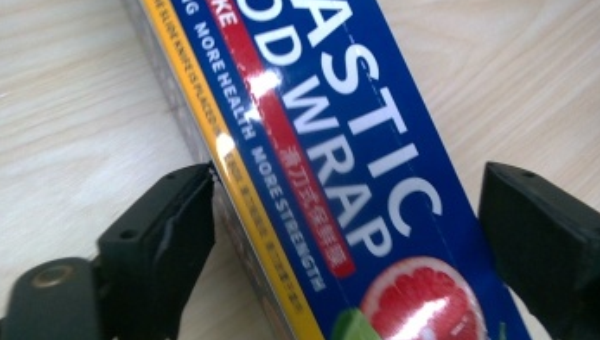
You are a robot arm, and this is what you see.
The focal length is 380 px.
distance from camera to the point at (493, 25) = 0.169 m.
measured distance the box at (350, 128) to the point at (123, 273) = 0.064 m.
